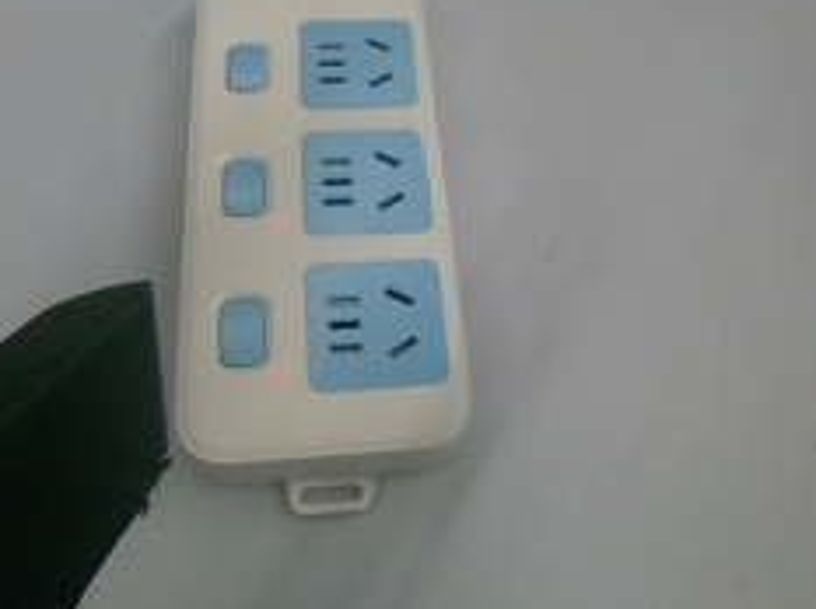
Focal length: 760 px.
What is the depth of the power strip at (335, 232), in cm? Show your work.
Actual size: about 6.9 cm
Endpoints: (187, 232), (450, 232)
Apparent size = 450 - 187 = 263 px
Depth = focal length * actual size / apparent size = 760 * 6.9 / 263 = 19.9 cm
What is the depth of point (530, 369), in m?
0.22
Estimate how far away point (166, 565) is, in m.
0.19
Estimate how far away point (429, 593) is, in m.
0.19
